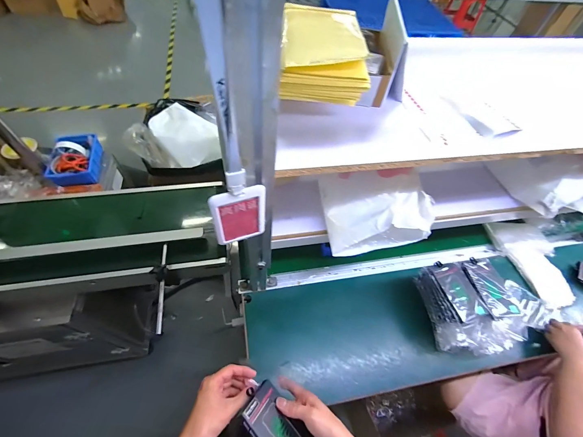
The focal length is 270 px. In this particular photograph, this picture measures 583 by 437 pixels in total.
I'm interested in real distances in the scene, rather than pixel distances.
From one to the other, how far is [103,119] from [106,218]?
1462mm

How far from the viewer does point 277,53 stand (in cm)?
21.1

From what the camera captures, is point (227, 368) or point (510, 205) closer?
point (227, 368)

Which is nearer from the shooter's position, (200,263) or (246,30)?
(246,30)

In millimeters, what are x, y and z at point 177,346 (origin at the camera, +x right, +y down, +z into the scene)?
(-558, 624, 1330)

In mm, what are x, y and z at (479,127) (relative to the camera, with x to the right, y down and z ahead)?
(313, -151, 452)

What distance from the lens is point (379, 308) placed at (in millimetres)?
818

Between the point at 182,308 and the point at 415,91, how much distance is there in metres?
1.345

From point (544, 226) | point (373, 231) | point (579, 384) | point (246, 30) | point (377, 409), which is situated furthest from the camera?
point (377, 409)

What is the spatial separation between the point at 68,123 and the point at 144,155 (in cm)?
129.9

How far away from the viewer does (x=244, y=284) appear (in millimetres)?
777

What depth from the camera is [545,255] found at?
34.33 inches

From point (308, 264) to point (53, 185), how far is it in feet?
2.833

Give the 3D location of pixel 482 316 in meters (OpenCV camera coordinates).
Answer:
(0.445, 0.229, 0.636)

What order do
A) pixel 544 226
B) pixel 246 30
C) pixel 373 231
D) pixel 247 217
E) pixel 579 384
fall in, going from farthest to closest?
1. pixel 544 226
2. pixel 579 384
3. pixel 373 231
4. pixel 247 217
5. pixel 246 30

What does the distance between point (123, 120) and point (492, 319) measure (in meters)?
2.572

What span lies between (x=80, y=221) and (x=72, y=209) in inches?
2.87

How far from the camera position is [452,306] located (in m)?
0.644

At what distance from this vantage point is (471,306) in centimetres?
64.4

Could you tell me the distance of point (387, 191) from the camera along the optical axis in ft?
1.809

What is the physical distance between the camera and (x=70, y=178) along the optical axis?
0.894 m

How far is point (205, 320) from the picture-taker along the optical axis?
141.2cm
